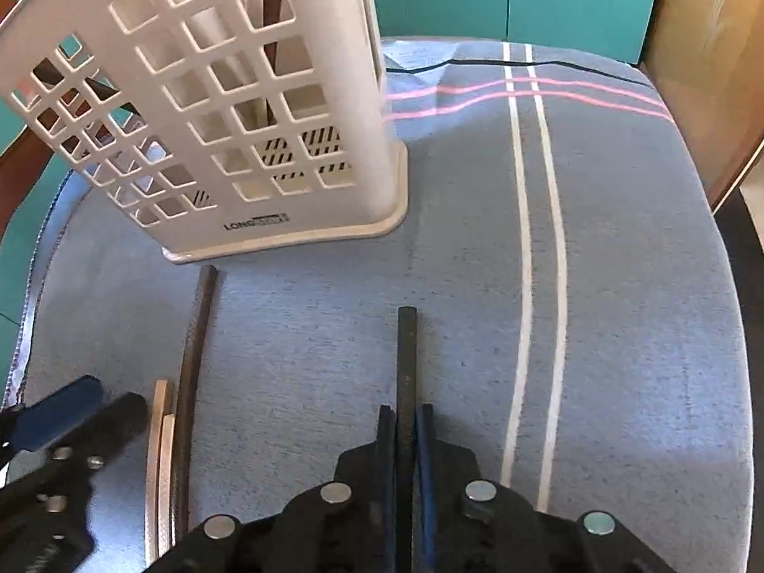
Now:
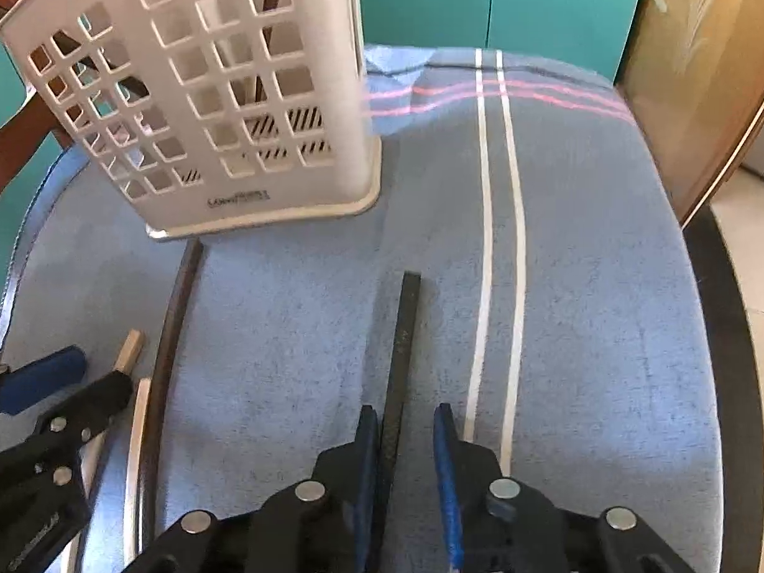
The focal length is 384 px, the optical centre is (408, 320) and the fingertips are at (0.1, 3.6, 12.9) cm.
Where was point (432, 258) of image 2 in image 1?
[467, 281]
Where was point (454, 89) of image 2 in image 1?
[483, 88]
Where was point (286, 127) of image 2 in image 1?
[301, 149]
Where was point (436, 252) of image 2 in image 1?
[471, 274]
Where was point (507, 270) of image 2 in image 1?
[548, 293]
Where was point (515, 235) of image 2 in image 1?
[555, 255]
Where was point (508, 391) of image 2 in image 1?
[550, 408]
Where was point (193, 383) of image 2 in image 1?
[219, 400]
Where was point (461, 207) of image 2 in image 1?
[496, 222]
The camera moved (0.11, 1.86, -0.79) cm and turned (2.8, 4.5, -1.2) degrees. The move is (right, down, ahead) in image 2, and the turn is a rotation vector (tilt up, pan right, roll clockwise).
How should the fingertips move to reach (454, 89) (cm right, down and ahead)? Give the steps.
Same point in image 1: (483, 88)
Lens distortion: significant, but it mostly cancels in the depth
Without the rotation = (483, 88) rotated by (-2.8, -4.5, 1.2) degrees = (455, 117)
Shift in y = 117 - 89 = 28 px
Pixels from centre = 117 - 320 = -203 px
Depth = (focal length * move down - pixels from centre * move ahead) / shift = (384 * 1.86 - (-203) * (-0.79)) / 28 = (714.24 - 160.37) / 28 = 553.87 / 28 = 19.8 cm
Right of the camera ≈ 2.8 cm
Down from the camera ≈ -13.8 cm
From the fingertips = (right, down, depth) - fingertips = (2.8, -13.8, 19.8) - (0.1, 3.6, 12.9) = (2.7, -17.4, 6.9) cm
Would closing now pinch that exact spot? no
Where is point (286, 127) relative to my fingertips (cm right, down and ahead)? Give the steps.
Same point in image 1: (301, 149)
Lens distortion: too large to triangulate
Estimated depth ≈ 12.3 cm
Right of the camera ≈ -4.5 cm
Down from the camera ≈ -7.1 cm
From the fingertips = (right, down, depth) - fingertips = (-4.5, -7.1, 12.3) - (0.1, 3.6, 12.9) = (-4.6, -10.7, -0.6) cm
Would closing now pinch that exact spot? no
